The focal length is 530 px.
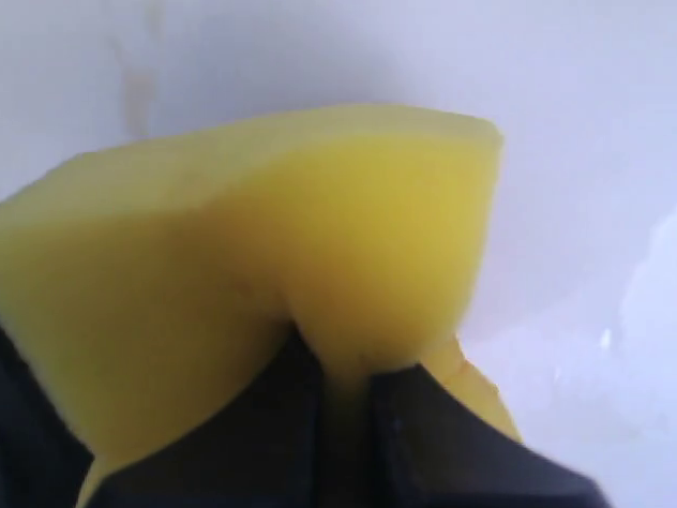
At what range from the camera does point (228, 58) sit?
0.184m

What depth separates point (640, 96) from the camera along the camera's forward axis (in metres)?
0.150

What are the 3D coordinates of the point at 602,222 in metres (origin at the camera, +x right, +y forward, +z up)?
(0.080, 0.162, 0.010)

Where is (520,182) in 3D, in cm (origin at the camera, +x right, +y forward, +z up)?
(5.7, 16.6, 2.2)

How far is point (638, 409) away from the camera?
17.5 cm

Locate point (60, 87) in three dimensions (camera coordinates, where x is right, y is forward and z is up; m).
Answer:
(-0.110, 0.208, 0.066)

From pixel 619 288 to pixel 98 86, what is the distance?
0.199 metres

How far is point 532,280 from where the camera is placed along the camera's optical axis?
0.174m

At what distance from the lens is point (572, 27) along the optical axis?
0.150 m

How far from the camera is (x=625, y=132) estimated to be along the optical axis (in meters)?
0.154

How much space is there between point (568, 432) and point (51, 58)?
236mm

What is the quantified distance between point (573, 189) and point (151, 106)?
5.96 inches

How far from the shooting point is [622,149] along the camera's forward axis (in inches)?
6.10

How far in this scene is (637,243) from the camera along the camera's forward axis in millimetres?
161

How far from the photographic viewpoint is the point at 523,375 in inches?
7.24

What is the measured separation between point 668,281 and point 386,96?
103mm

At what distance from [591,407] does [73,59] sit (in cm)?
22.6

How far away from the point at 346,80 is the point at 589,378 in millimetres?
127
